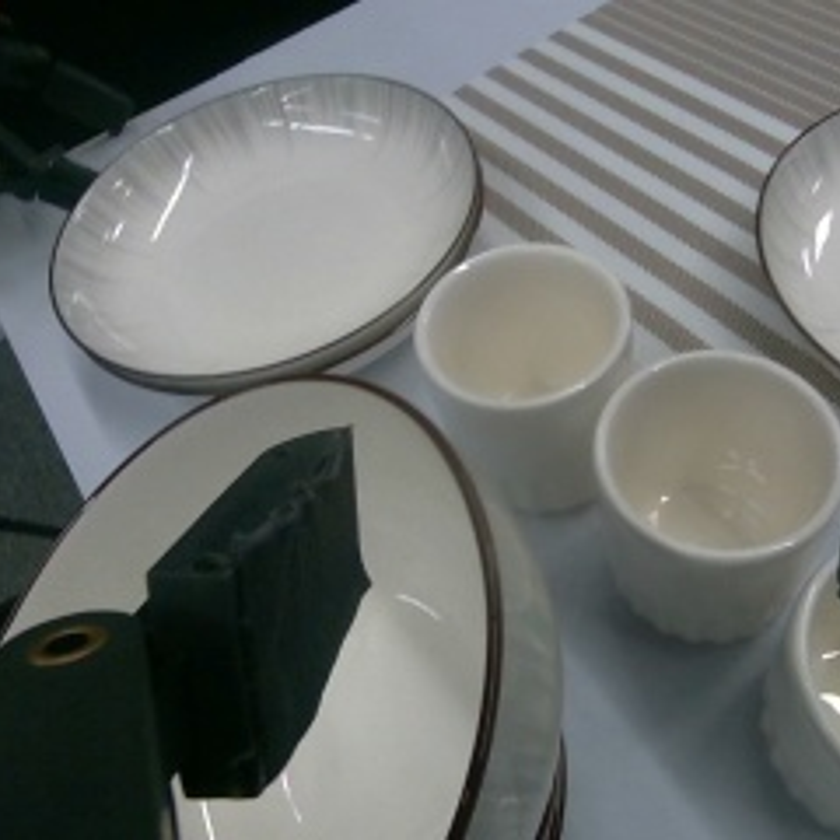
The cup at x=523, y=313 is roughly 5 cm across.
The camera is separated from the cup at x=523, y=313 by 25 cm.
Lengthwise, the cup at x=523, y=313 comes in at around 9 cm.
